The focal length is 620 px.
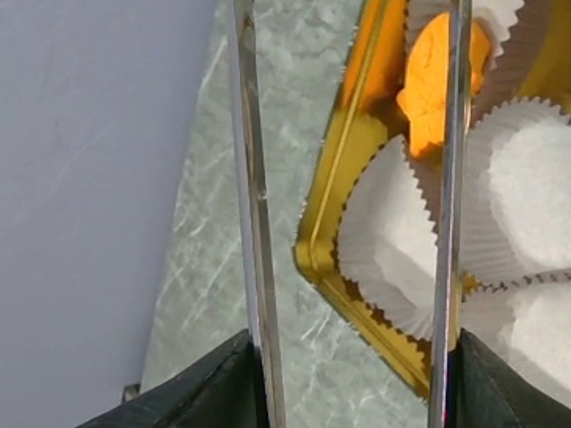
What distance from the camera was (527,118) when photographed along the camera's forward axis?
22.2cm

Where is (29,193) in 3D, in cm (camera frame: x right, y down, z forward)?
(-19.7, -1.4, 51.4)

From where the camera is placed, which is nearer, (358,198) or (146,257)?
(358,198)

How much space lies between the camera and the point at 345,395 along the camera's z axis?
1.161 feet

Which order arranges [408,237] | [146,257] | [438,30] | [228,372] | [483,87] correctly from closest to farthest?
[228,372], [483,87], [438,30], [408,237], [146,257]

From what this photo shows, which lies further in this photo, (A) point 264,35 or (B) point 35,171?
(B) point 35,171

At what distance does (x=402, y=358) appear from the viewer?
25.0cm

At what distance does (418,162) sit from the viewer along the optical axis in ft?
0.873

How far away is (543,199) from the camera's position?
223 mm

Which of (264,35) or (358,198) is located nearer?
(358,198)

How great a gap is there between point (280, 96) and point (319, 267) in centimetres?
15.6

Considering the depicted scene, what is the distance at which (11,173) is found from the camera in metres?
0.501

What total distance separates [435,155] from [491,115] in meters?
0.034

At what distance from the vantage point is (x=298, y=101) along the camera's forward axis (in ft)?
1.295

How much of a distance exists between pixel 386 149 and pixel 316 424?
0.620 ft

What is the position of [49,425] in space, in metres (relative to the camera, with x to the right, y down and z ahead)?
(-0.237, 0.215, 0.645)

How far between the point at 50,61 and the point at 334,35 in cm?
22.3

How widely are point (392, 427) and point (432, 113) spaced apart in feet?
0.550

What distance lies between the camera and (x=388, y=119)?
28.8cm

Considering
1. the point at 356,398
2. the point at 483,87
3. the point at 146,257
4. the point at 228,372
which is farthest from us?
the point at 146,257

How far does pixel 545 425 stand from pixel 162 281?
0.528 m

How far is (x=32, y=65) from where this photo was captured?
0.470m

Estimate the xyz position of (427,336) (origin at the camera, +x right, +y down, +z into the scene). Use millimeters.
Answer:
(62, 53, 261)
